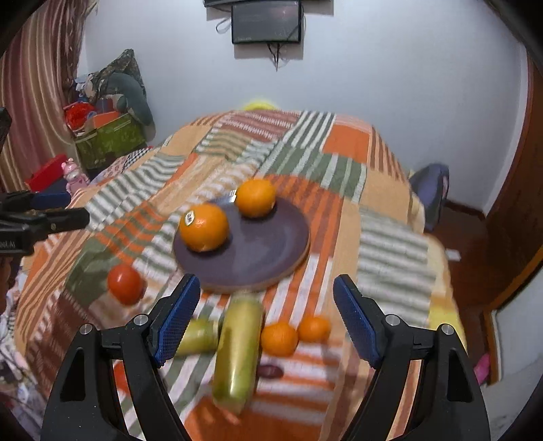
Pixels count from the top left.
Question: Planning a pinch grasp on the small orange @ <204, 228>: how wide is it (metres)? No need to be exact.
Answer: 0.06 m

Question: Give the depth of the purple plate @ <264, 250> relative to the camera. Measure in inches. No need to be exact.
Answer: 11 in

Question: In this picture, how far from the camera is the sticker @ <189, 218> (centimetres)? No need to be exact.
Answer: 25 cm

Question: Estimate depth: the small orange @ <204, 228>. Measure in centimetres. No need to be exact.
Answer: 25 cm

